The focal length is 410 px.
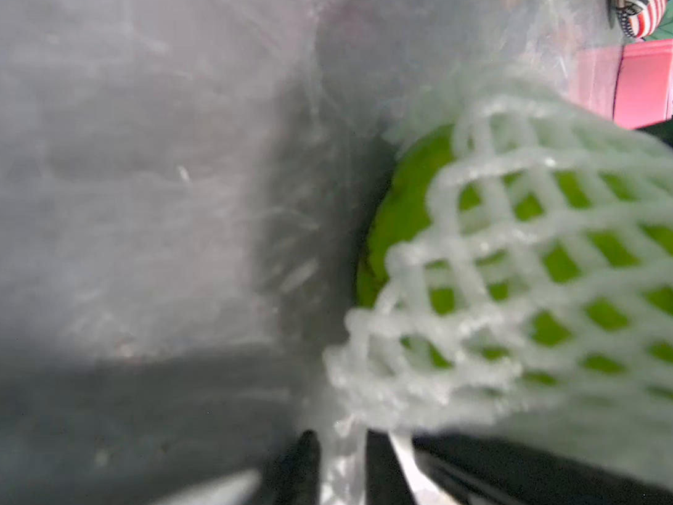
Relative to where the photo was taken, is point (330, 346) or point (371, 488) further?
point (330, 346)

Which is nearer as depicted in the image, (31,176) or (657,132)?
(31,176)

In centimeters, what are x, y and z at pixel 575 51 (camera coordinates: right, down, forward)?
(15.8, -12.4, 25.7)

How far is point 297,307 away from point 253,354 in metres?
0.013

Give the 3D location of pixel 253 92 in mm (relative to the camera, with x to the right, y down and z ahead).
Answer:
(-15, -28, 75)

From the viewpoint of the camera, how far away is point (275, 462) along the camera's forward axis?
9.5 centimetres

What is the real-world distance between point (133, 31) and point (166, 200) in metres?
0.024

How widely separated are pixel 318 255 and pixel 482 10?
112 mm

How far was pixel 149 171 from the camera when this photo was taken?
6.4cm

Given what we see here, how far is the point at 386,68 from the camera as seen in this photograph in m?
0.104

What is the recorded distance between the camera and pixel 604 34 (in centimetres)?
31.9

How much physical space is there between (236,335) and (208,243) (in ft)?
0.060

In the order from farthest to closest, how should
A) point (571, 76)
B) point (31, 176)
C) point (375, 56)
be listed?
1. point (571, 76)
2. point (375, 56)
3. point (31, 176)

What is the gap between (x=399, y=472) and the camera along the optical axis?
8.0cm

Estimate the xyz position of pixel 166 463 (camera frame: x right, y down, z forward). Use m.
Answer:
(-0.029, 0.033, 0.074)

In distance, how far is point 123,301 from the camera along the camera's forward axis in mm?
64

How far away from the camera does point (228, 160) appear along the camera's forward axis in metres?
0.074

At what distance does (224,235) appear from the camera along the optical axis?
0.247ft

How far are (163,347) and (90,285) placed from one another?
16 millimetres

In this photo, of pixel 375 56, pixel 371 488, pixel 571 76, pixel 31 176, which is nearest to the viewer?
pixel 31 176

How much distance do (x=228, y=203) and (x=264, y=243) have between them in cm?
1.1

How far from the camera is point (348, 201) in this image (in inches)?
3.94

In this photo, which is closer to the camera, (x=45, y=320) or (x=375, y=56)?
(x=45, y=320)
